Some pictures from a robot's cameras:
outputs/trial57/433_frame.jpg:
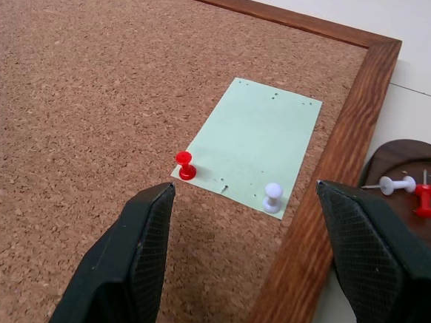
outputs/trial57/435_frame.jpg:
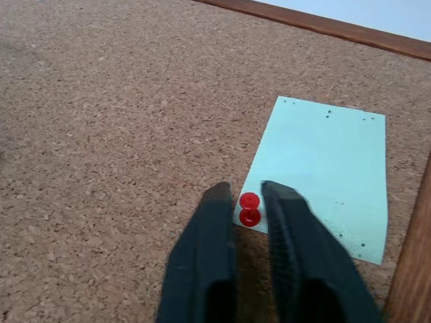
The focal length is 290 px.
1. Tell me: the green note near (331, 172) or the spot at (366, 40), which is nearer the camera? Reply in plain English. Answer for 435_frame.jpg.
The green note near (331, 172) is nearer.
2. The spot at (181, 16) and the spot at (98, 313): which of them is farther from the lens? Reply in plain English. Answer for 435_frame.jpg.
I'd go with the spot at (181, 16).
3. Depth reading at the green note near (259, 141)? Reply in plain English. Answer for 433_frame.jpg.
0.138 meters.
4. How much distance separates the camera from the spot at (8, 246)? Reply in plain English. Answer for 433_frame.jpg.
It's about 0.105 meters away.
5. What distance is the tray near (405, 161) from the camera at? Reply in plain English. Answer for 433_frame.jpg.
It's roughly 0.132 meters from the lens.
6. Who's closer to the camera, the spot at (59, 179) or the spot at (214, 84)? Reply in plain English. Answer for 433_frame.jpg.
The closer one is the spot at (59, 179).
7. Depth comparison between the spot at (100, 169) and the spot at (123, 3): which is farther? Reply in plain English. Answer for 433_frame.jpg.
The spot at (123, 3) is farther.
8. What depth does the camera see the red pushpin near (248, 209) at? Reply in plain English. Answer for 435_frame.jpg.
Its depth is about 0.093 meters.
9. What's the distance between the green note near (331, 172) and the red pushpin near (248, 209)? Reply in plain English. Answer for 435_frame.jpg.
Around 0.043 meters.
